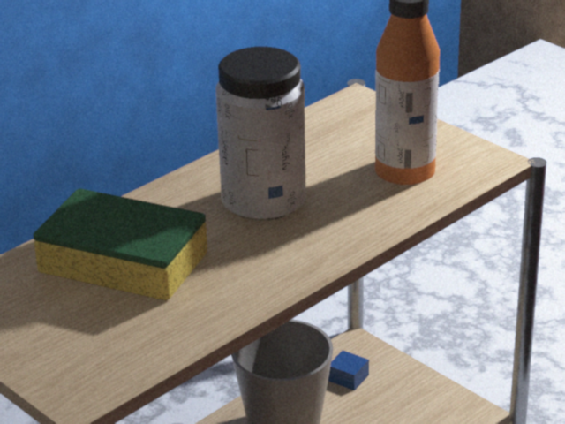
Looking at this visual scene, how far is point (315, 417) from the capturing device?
4.387ft

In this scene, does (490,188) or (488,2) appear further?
(488,2)

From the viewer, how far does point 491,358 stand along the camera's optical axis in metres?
1.48

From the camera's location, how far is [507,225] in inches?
65.91

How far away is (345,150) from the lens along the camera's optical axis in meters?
1.26

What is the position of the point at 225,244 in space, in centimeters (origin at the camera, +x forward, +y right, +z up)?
(114.7, -4.3, -2.4)

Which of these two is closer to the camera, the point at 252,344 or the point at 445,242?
the point at 252,344

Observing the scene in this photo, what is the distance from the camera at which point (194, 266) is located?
1.12m

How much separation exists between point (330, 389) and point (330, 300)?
0.16 metres

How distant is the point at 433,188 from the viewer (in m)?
1.21

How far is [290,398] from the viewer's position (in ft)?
4.27

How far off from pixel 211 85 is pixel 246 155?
75.4 centimetres

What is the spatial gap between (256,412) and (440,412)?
17.9 centimetres

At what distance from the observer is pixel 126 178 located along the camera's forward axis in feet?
6.05

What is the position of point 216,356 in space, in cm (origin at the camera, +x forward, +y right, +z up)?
(104.0, -4.5, -9.8)

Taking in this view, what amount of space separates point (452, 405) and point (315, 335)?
15.0cm

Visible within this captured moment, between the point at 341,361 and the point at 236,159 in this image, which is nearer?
the point at 236,159
